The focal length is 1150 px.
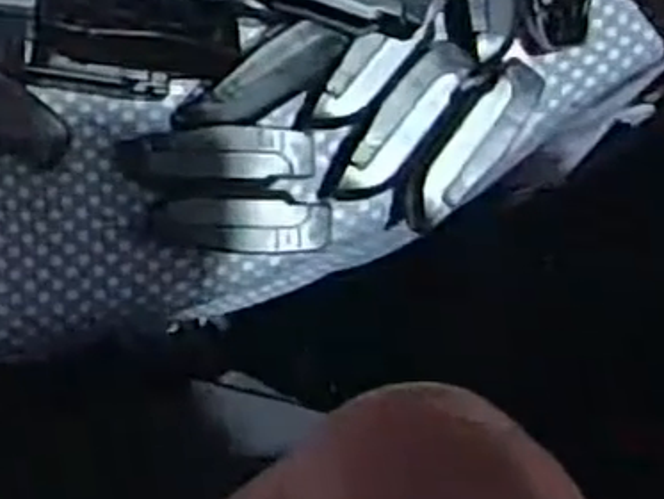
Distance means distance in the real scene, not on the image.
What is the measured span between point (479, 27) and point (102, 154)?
0.114 metres

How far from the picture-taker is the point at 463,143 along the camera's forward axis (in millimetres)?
329

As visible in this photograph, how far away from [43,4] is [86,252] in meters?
0.071

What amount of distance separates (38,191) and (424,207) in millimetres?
111

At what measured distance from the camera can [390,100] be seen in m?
0.327

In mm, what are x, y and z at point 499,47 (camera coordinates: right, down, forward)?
(47, -57, 329)

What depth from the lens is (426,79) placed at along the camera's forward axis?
32.7 centimetres

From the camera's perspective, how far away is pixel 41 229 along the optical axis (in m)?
0.326

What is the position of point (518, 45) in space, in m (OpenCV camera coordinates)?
(0.055, -0.060, 0.340)

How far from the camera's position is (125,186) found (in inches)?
12.93

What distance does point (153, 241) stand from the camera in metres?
0.329

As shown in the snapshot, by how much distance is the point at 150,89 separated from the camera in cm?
32.1

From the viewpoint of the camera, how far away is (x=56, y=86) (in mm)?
326

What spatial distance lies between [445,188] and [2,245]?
5.03 inches

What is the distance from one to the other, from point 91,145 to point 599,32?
0.514 feet

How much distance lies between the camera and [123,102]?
330mm

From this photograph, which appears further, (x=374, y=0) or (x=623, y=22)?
(x=623, y=22)

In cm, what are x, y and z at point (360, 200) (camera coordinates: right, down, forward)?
(0.8, -1.4, 33.7)

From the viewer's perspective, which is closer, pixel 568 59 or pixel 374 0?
pixel 374 0

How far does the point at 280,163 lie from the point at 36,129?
71 mm
